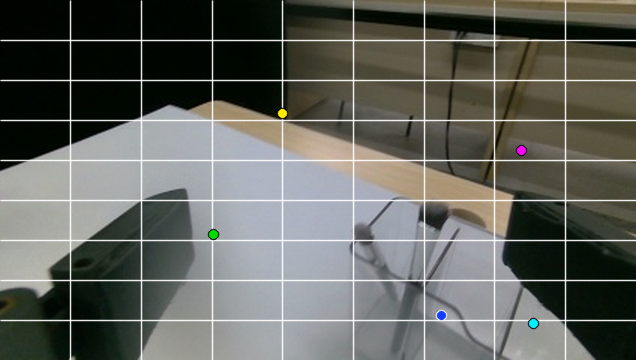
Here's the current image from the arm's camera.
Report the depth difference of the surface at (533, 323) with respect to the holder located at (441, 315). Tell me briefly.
The surface at (533, 323) is 5.2 cm farther back.
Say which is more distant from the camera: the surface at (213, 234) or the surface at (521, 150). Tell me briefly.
The surface at (521, 150), it's more distant.
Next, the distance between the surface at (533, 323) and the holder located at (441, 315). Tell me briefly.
Around 9.9 cm, point to point.
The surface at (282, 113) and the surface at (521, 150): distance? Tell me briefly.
Around 126.1 cm, point to point.
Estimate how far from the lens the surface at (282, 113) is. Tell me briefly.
Approximately 150.5 cm.
